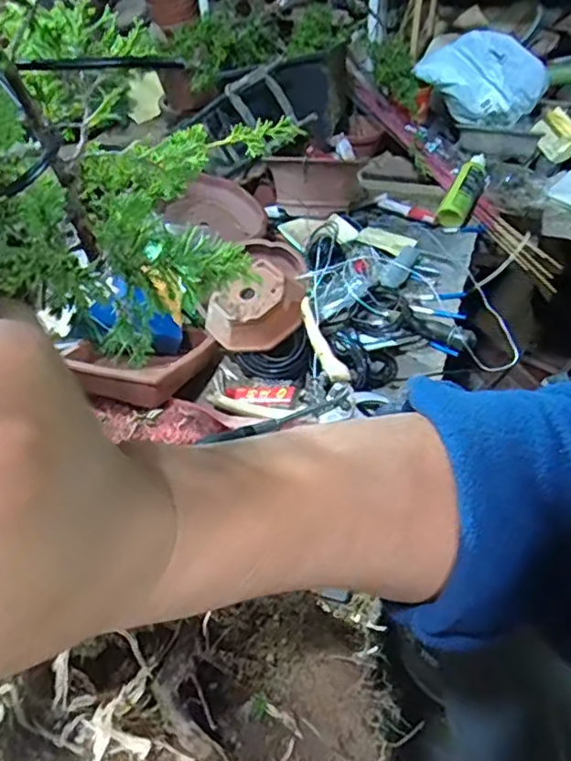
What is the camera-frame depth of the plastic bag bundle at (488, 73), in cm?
93.9
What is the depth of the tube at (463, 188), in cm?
85.0
